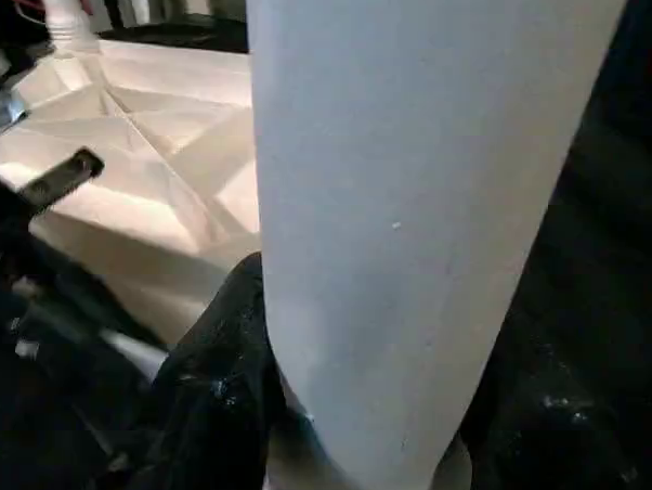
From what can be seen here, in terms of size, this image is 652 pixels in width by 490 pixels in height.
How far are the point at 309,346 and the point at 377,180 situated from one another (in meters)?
0.029

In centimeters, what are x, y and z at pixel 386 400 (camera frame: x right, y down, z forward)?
(0.9, 2.3, 6.4)

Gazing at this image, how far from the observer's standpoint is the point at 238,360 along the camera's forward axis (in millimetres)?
64

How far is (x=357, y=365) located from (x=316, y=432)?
0.019 meters

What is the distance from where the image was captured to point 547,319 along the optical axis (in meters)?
0.230

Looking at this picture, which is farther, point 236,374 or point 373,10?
point 236,374

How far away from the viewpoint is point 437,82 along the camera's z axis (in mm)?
40

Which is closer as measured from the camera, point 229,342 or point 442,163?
point 442,163

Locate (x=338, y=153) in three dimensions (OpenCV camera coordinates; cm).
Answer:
(0.1, -1.0, 4.6)

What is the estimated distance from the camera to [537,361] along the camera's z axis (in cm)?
6.5

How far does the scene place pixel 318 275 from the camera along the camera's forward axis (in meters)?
0.056

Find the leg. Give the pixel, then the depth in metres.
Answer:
(418, 196), 0.046 metres

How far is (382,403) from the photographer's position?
0.211ft

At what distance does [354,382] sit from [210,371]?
21 millimetres

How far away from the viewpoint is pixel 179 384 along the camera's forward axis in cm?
6.0

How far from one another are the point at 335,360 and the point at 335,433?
0.055ft

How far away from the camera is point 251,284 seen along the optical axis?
7.9 centimetres
